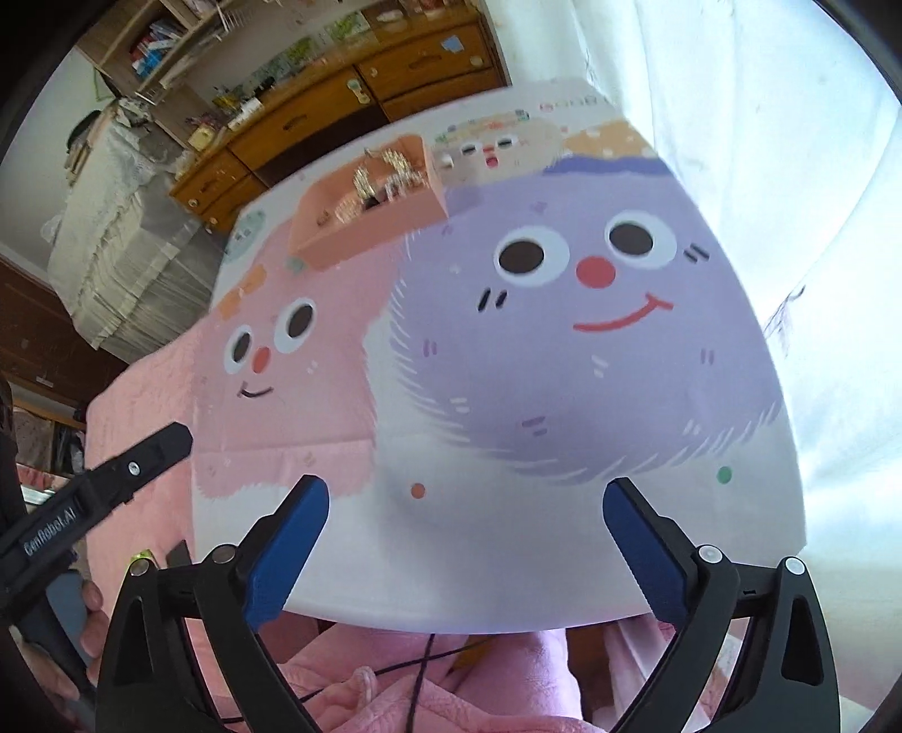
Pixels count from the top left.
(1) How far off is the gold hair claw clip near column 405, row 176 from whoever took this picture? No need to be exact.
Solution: 0.34 m
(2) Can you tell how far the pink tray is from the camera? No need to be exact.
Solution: 0.32 m
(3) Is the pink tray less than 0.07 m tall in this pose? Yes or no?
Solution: yes
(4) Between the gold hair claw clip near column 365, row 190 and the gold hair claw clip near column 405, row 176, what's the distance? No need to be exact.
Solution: 0.05 m
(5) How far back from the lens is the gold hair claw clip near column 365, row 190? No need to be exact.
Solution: 0.35 m
